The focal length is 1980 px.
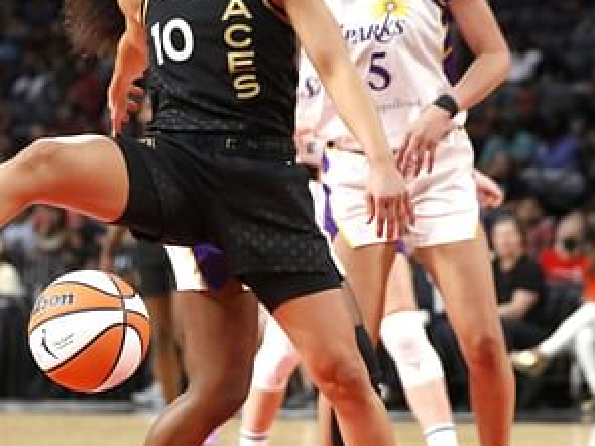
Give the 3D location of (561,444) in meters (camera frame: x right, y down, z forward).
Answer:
(1.44, 1.21, 10.93)

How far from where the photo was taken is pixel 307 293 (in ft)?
16.2

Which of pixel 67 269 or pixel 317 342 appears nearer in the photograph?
pixel 317 342

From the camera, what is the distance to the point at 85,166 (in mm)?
4783

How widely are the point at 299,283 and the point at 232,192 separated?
0.92 feet

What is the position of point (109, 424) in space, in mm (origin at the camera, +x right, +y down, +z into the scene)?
(-1290, 1388, 13621)

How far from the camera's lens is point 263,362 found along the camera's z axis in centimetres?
738

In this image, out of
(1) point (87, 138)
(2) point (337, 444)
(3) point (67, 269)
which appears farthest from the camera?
(3) point (67, 269)

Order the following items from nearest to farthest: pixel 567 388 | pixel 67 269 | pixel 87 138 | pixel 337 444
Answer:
pixel 87 138 < pixel 337 444 < pixel 567 388 < pixel 67 269

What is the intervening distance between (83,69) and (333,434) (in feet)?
58.1

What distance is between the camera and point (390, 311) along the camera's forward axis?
6.86 m

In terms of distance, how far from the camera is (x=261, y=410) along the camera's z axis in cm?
740

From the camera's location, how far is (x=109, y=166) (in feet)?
15.9

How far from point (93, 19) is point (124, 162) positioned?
1216mm

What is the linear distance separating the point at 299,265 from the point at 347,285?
111 cm

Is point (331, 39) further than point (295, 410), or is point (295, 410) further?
point (295, 410)

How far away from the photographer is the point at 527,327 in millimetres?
13746

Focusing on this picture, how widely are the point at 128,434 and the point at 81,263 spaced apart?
15.1 feet

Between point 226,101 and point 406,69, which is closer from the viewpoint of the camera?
point 226,101

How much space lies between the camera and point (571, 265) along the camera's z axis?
1464 centimetres

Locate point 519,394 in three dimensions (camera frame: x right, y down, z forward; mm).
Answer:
(1563, 1209, 14120)

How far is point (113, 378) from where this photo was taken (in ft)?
17.1

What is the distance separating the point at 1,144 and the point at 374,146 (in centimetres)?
1702
